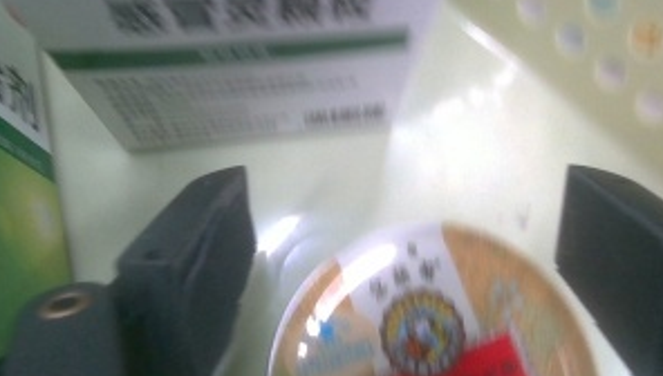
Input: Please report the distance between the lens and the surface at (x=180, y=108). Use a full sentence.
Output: The surface at (x=180, y=108) is at a depth of 11.4cm.
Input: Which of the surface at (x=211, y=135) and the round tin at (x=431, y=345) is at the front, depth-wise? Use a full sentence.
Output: Of the surface at (x=211, y=135) and the round tin at (x=431, y=345), the lower depth value goes to the round tin at (x=431, y=345).
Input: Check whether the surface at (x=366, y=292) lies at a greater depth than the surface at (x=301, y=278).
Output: Nope.
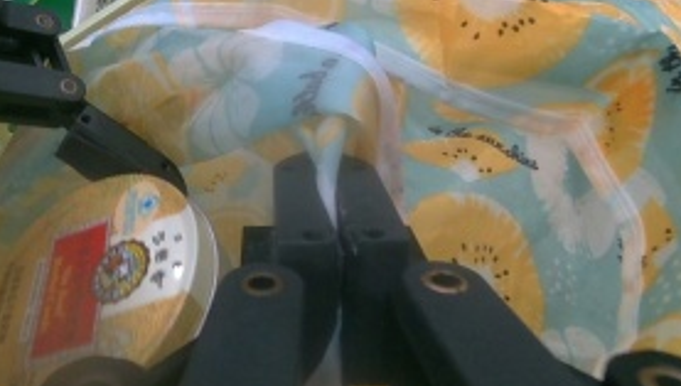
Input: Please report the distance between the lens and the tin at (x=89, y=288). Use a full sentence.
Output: The tin at (x=89, y=288) is at a depth of 13.1cm.
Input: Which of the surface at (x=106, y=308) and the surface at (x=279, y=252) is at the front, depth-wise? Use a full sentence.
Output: Of the surface at (x=106, y=308) and the surface at (x=279, y=252), the lower depth value goes to the surface at (x=279, y=252).
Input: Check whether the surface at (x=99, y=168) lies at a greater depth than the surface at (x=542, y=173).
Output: Nope.
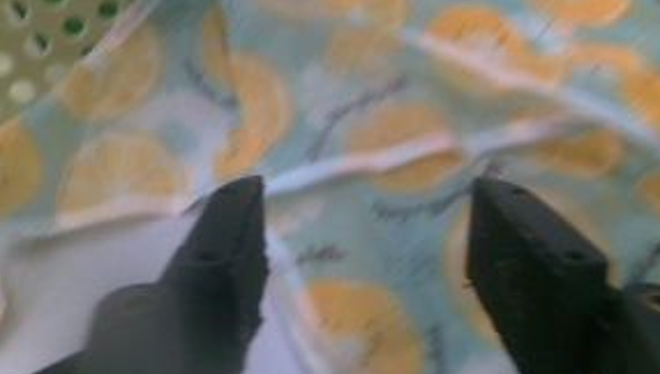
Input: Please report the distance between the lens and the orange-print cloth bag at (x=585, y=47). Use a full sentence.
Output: The orange-print cloth bag at (x=585, y=47) is at a depth of 21.9cm.
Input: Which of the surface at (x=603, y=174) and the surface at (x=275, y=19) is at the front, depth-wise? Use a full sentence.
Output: Of the surface at (x=603, y=174) and the surface at (x=275, y=19), the lower depth value goes to the surface at (x=603, y=174).
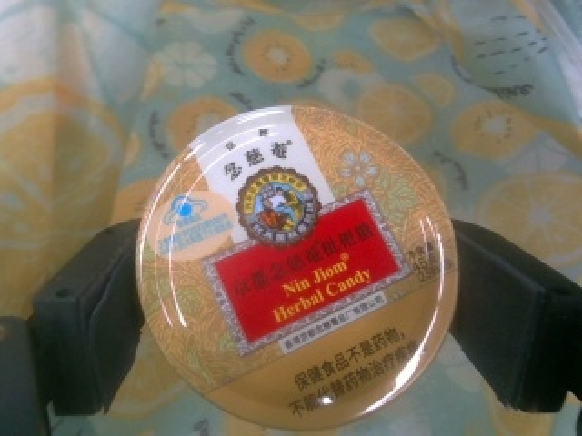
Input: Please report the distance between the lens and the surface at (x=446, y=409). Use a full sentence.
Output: The surface at (x=446, y=409) is at a depth of 17.4cm.
